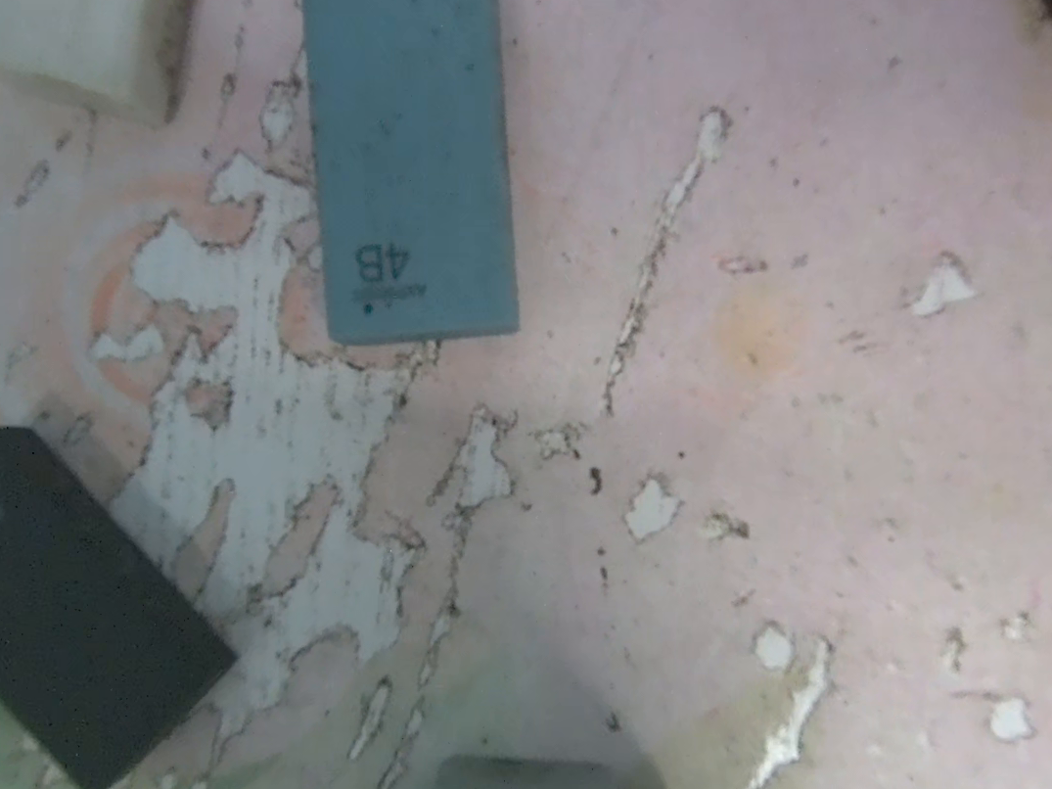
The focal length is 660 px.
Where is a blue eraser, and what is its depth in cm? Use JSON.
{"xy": [399, 10], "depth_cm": 8.0}
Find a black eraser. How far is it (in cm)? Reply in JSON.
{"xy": [8, 556], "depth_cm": 8.7}
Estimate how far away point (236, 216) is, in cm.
9.2
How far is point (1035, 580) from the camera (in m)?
0.089
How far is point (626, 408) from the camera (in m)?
0.090
